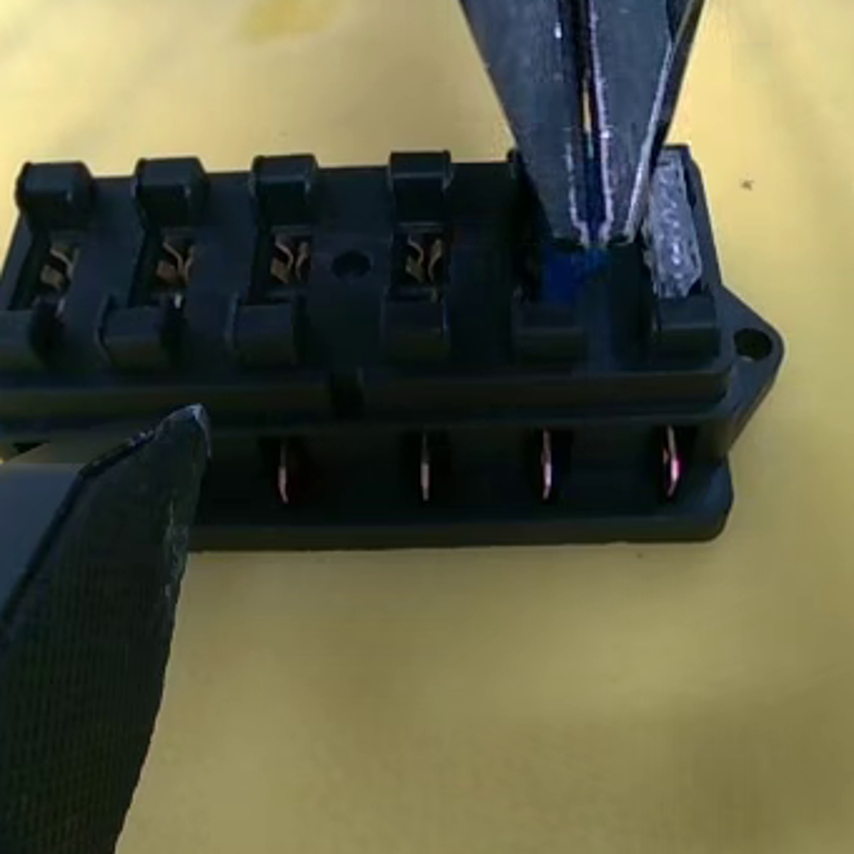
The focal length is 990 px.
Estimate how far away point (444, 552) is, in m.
0.120
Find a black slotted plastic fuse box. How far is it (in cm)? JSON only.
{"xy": [391, 364], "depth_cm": 10.5}
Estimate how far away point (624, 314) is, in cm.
10.7
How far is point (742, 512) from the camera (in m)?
0.120
